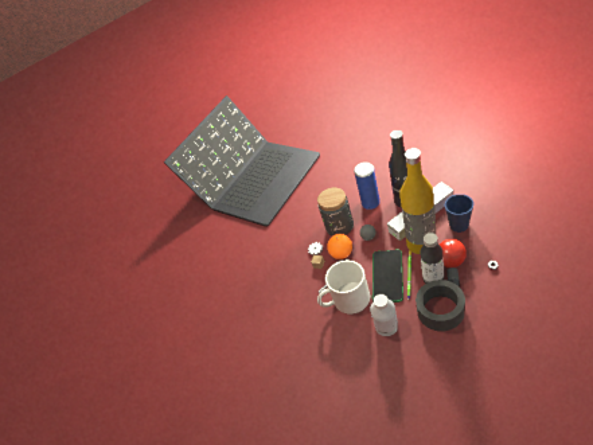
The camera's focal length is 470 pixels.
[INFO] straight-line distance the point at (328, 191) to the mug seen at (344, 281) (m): 0.24
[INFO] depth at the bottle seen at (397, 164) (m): 1.20
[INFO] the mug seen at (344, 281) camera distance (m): 1.17
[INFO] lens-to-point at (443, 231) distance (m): 1.21
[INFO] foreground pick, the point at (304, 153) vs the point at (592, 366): point at (592, 366)
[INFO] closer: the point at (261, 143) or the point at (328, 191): point at (328, 191)
